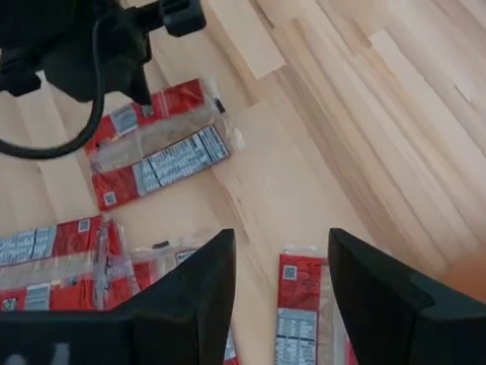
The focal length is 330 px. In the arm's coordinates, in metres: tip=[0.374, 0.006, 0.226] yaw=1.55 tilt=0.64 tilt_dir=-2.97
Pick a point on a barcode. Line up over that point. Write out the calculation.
Barcode: pixel (123, 117)
Going straight down, the gripper lands at: (296, 264)
Gap right in the picture: about -0.200 m
Gap up in the picture: about 0.171 m
Picture right, in the arm's axes = (cos(yaw), sin(yaw)) = (cos(1.55), sin(1.55)) = (0.021, 1.000)
Picture up, in the arm's axes = (-sin(yaw), cos(yaw)) = (-1.000, 0.021)
Move = gap right * picture right + gap up * picture up = -0.200 * (0.021, 1.000) + 0.171 * (-1.000, 0.021) = (-0.175, -0.196) m
Target = tip + move = (0.374, 0.006) + (-0.175, -0.196) = (0.199, -0.190) m
Length of the move = sqrt((-0.175)^2 + (-0.196)^2) = 0.263 m
Lined up to begin with (within 0.02 m)? 0.263 >= 0.02, so no
